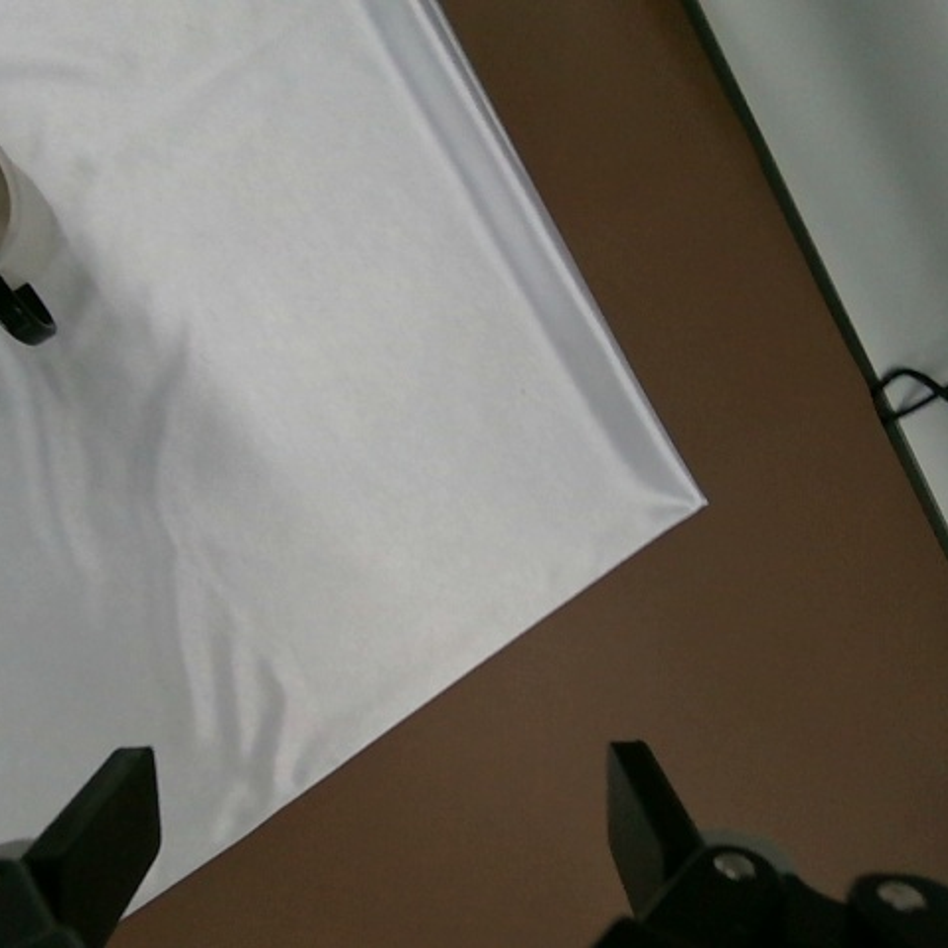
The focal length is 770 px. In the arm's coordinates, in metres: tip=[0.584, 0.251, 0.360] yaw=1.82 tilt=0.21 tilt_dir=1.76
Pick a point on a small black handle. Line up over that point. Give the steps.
Small black handle: pixel (20, 311)
Where the gripper would land: (302, 498)
Gap right in the picture ≈ -0.156 m
Gap up in the picture ≈ 0.122 m
Picture right, in the arm's axes = (cos(yaw), sin(yaw)) = (cos(1.82), sin(1.82)) = (-0.247, 0.969)
Picture up, in the arm's axes = (-sin(yaw), cos(yaw)) = (-0.969, -0.247)
Move = gap right * picture right + gap up * picture up = -0.156 * (-0.247, 0.969) + 0.122 * (-0.969, -0.247) = (-0.080, -0.181) m
New position = tip + move = (0.584, 0.251) + (-0.080, -0.181) = (0.504, 0.070) m
Length of the move = sqrt((-0.080)^2 + (-0.181)^2) = 0.198 m
Lined up to begin with (within 0.02 m)? 0.198 >= 0.02, so no
